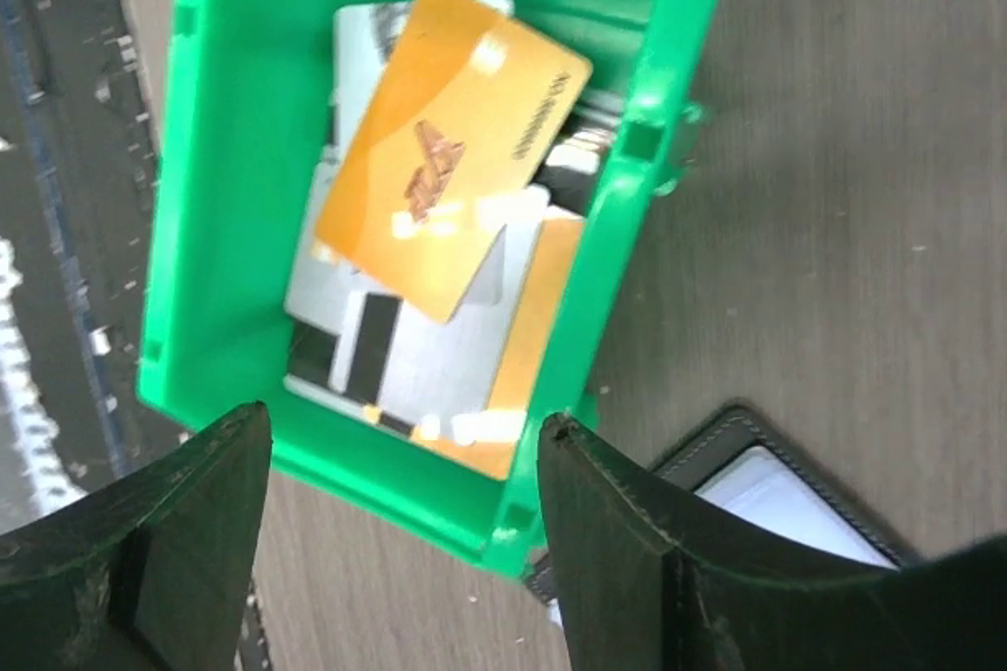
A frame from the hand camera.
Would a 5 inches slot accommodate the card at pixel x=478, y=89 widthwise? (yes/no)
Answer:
Yes.
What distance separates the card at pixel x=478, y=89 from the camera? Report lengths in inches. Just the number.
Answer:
7.7
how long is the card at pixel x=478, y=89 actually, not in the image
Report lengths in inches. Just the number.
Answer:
3.3
